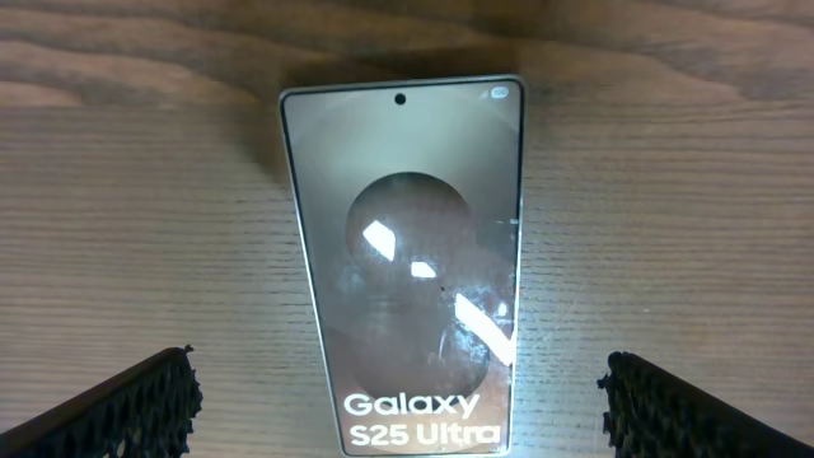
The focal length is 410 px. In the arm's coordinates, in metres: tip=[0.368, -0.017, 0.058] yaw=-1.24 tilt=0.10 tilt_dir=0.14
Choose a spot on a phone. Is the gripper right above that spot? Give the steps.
Phone: at (405, 146)
Going straight down, the gripper lands at: (404, 265)
Offset right in the image ≈ 0.000 m
Offset up in the image ≈ 0.042 m
Image right, in the arm's axes = (cos(yaw), sin(yaw)) = (cos(-1.24), sin(-1.24)) = (0.325, -0.946)
Image up, in the arm's axes = (-sin(yaw), cos(yaw)) = (0.946, 0.325)
Move = offset right × image right + offset up × image up = 0.000 × (0.325, -0.946) + 0.042 × (0.946, 0.325) = (0.040, 0.014) m
New position = tip + move = (0.368, -0.017) + (0.040, 0.014) = (0.408, -0.003) m
Length of the move = √(0.040² + 0.014²) = 0.042 m
Lined up (within 0.02 m)? 0.042 ≥ 0.02, so no
